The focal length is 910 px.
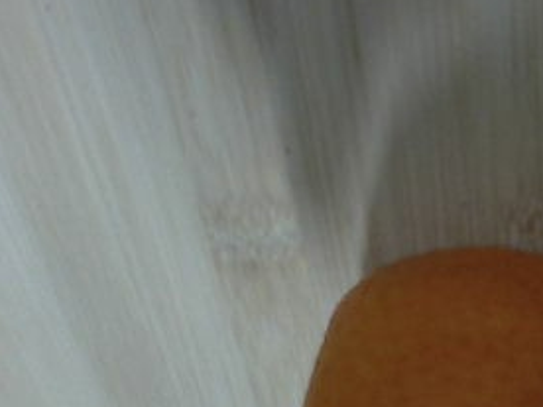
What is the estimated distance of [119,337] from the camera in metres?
0.205

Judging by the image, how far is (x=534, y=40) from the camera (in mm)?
137

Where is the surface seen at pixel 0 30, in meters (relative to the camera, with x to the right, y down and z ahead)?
(-0.045, -0.030, 0.163)

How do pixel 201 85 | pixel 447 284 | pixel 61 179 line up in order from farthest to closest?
pixel 61 179 > pixel 201 85 > pixel 447 284

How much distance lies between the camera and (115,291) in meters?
0.196

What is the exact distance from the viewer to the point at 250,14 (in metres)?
0.148

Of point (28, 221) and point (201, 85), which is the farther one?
point (28, 221)

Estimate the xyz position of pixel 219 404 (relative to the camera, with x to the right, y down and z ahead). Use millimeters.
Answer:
(-11, 45, 211)

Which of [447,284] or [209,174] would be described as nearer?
[447,284]

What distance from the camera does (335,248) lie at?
174 millimetres

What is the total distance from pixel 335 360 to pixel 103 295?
0.074 m

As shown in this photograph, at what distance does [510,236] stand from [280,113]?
0.047 m

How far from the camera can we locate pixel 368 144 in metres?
0.157

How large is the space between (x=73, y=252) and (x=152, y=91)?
0.046 metres

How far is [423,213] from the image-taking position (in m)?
0.163

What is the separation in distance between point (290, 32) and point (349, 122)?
19 millimetres

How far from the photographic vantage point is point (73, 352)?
212mm

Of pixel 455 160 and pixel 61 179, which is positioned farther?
pixel 61 179

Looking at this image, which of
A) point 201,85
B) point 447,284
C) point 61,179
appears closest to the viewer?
point 447,284

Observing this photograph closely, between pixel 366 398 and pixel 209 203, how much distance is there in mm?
60

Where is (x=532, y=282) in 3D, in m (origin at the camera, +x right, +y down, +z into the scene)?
(0.039, 0.012, 0.134)

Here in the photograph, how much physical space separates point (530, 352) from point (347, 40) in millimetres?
57

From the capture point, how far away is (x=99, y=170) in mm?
177
